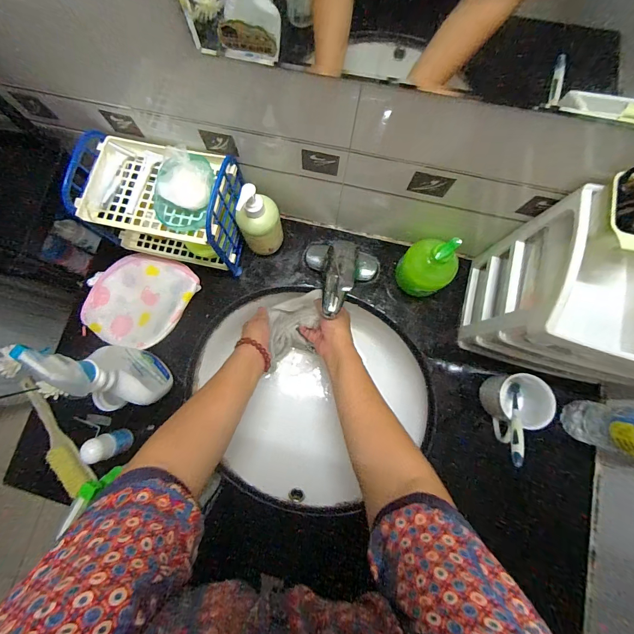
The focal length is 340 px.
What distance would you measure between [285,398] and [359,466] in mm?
285

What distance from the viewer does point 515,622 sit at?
0.273 meters

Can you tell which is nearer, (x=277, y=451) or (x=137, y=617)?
(x=137, y=617)

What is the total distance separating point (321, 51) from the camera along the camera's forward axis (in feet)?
1.929

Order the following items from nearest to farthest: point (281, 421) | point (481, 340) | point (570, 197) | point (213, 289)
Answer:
point (570, 197) → point (481, 340) → point (213, 289) → point (281, 421)

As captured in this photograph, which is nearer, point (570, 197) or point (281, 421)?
point (570, 197)

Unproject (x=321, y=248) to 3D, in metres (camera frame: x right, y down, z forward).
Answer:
(0.005, -0.129, 0.622)

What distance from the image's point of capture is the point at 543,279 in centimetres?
44.8

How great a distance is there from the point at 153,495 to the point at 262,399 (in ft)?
1.268

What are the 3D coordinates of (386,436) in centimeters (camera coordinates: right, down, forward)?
(8.6, 15.0, 45.8)

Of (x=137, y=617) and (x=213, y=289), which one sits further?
(x=213, y=289)

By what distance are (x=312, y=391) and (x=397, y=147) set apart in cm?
50.1

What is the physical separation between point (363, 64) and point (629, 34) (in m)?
0.548

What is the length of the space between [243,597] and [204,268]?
468 mm

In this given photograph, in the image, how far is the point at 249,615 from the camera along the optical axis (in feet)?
0.975

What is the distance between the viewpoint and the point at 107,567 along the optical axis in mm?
244

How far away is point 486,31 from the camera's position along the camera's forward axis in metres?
0.544

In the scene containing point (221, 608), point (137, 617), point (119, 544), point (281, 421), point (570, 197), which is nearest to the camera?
point (137, 617)

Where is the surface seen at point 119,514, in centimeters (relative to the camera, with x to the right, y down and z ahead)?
(-16.9, 16.6, 29.3)

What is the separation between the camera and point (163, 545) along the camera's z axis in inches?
11.50

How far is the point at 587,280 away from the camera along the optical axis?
0.432m

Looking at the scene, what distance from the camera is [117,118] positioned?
17.66 inches

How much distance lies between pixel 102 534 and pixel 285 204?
0.544 meters
